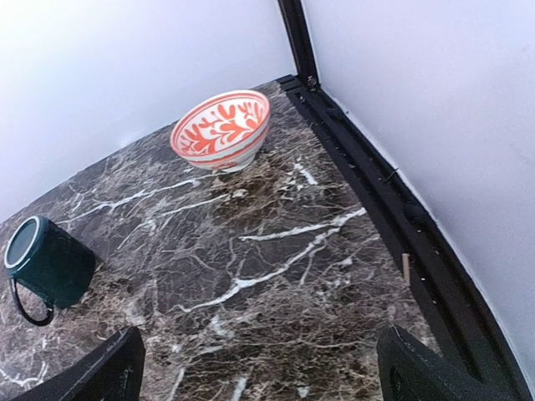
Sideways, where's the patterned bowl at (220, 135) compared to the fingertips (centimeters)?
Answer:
left: 5.0 cm
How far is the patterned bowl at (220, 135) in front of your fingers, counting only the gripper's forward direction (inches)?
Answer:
11.2 in
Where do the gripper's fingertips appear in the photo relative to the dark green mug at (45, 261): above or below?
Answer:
below
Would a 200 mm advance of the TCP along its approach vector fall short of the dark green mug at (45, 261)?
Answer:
no
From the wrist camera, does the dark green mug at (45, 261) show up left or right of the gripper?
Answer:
left
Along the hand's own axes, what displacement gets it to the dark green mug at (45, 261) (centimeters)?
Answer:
left: 22.5 cm, down: 7.1 cm, forward: 12.4 cm
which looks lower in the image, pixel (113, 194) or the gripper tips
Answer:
the gripper tips
